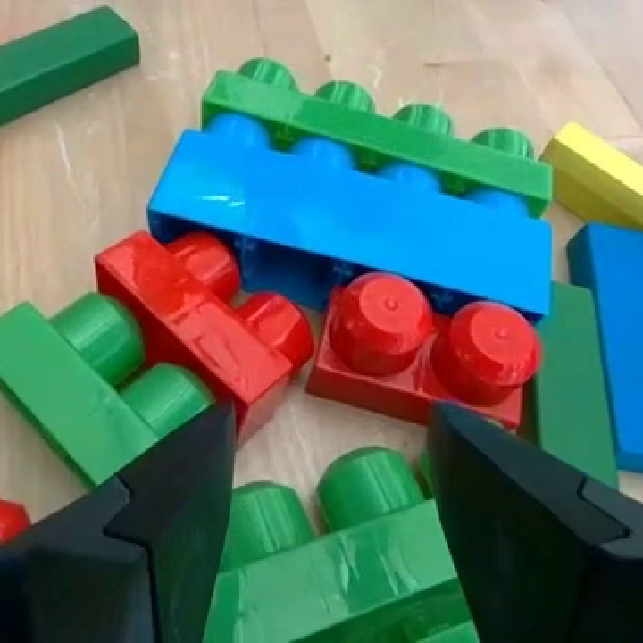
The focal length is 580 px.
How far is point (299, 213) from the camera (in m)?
0.183
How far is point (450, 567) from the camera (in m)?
0.137
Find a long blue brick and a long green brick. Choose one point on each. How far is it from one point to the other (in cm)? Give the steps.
Long blue brick: at (617, 258), depth ≈ 20.9 cm
Long green brick: at (256, 91), depth ≈ 20.7 cm
Offset in the image plane ≈ 14.3 cm
Depth offset = 20.9 - 20.7 = 0.2 cm
Straight-line distance = √(offset in the image plane² + depth offset²) = √(14.3² + 0.2²) = 14.3 cm
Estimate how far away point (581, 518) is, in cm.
6.4
